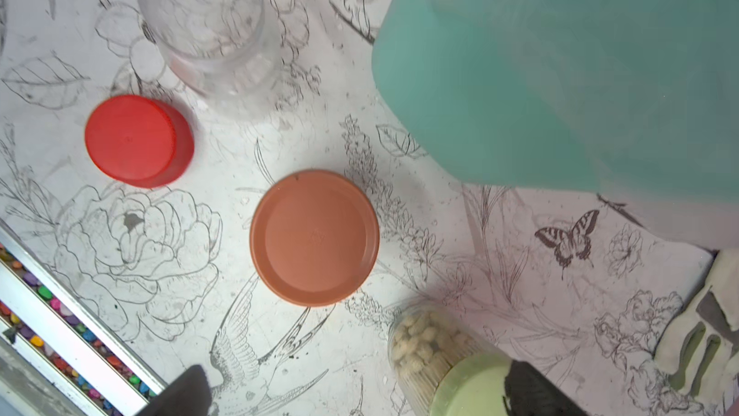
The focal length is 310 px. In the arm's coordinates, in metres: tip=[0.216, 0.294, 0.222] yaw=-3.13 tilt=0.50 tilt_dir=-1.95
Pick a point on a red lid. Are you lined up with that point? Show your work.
Red lid: pixel (139, 136)
Spot straight below the gripper: (327, 292)
Gap right in the picture ≈ -0.142 m
Gap up in the picture ≈ 0.103 m
Picture right, in the arm's axes = (cos(yaw), sin(yaw)) = (cos(-3.13), sin(-3.13)) = (-1.000, -0.012)
Picture up, in the arm's axes = (-sin(yaw), cos(yaw)) = (0.012, -1.000)
Move = gap right * picture right + gap up * picture up = -0.142 * (-1.000, -0.012) + 0.103 * (0.012, -1.000) = (0.143, -0.101) m
New position = tip + move = (0.216, 0.294) + (0.143, -0.101) = (0.359, 0.193) m
Length of the move = sqrt(0.143^2 + (-0.101)^2) = 0.175 m
Lined up (within 0.02 m)? 0.175 >= 0.02, so no
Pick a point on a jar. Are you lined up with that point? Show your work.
Jar: pixel (449, 368)
Spot straight below the gripper: (327, 292)
Gap right in the picture ≈ 0.086 m
Gap up in the picture ≈ -0.054 m
Picture right, in the arm's axes = (cos(yaw), sin(yaw)) = (cos(-3.13), sin(-3.13)) = (-1.000, -0.012)
Picture up, in the arm's axes = (-sin(yaw), cos(yaw)) = (0.012, -1.000)
Move = gap right * picture right + gap up * picture up = 0.086 * (-1.000, -0.012) + (-0.054) * (0.012, -1.000) = (-0.087, 0.053) m
New position = tip + move = (0.216, 0.294) + (-0.087, 0.053) = (0.129, 0.347) m
Length of the move = sqrt((-0.087)^2 + 0.053^2) = 0.102 m
Lined up (within 0.02 m)? 0.102 >= 0.02, so no
